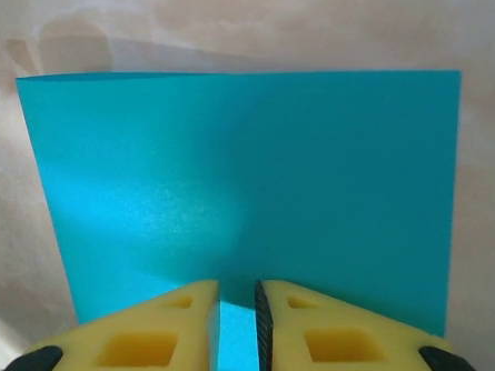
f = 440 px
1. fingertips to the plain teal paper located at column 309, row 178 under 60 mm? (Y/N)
Y
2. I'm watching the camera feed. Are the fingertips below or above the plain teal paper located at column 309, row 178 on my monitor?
below
